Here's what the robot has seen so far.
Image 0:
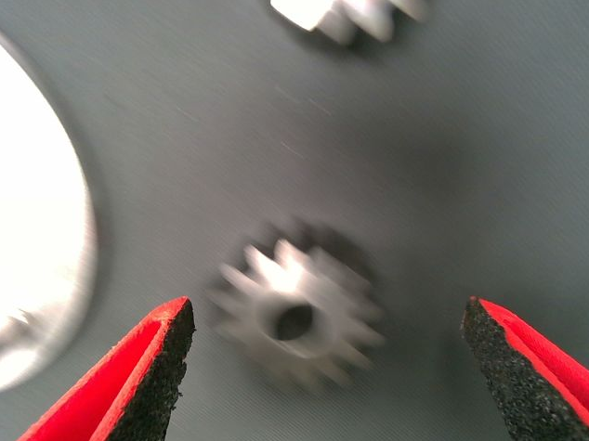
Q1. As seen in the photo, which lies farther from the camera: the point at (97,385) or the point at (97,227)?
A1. the point at (97,227)

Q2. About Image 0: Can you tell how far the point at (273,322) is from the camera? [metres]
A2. about 0.117 m

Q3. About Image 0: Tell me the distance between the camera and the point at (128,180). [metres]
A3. about 0.109 m

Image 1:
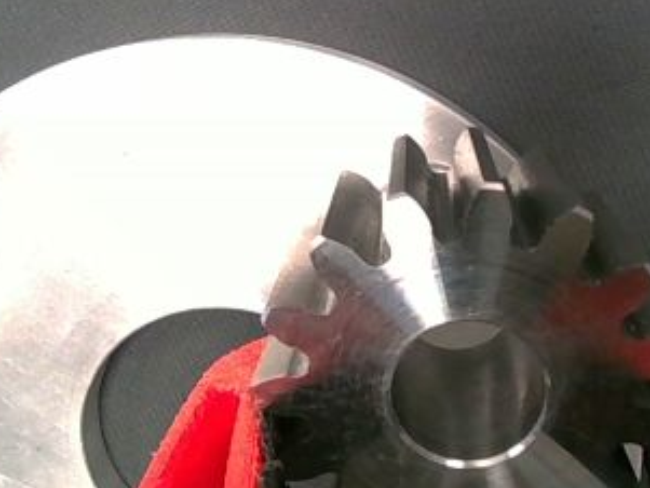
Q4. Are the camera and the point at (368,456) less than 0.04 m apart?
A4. no

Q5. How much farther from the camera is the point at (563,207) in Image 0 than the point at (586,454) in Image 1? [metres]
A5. 0.024 m

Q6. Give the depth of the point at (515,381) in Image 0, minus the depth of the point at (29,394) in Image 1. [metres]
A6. -0.073 m

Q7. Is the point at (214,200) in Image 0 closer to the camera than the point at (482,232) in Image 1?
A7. no

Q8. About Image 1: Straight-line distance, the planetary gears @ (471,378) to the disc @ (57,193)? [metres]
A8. about 0.076 m

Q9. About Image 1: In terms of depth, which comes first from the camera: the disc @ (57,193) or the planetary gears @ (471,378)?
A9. the planetary gears

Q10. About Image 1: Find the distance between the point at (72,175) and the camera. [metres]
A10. about 0.131 m

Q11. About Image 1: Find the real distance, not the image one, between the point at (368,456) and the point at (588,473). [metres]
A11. about 0.022 m

